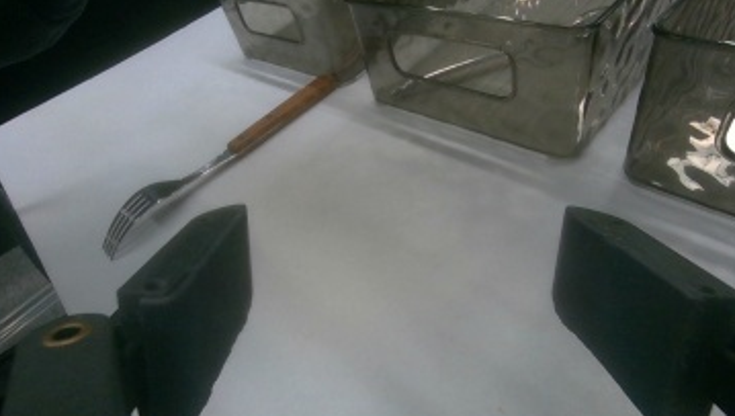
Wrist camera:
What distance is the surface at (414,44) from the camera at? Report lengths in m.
about 0.255 m
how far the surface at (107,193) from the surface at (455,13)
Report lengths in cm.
about 27.0 cm
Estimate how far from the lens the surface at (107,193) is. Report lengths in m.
about 0.322 m
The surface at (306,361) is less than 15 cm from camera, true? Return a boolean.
false
